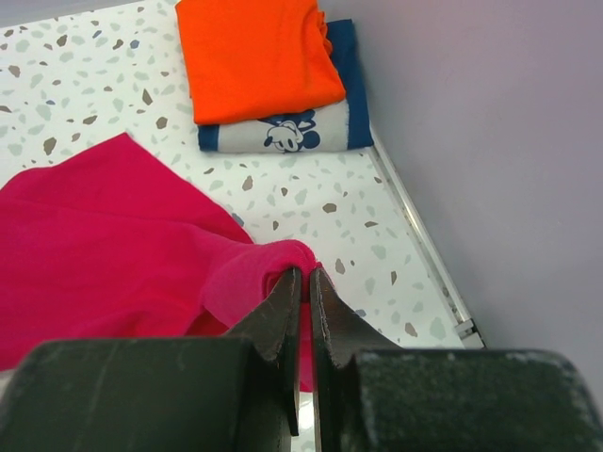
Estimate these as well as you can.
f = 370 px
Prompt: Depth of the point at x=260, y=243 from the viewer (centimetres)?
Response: It's 47.1 cm away.

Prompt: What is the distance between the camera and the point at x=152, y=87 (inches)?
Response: Approximately 20.2 in.

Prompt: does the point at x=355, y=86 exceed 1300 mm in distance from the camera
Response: no

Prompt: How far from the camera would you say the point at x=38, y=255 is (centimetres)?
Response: The point at x=38, y=255 sits about 41.4 cm away.

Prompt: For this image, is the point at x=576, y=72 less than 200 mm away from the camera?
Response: no

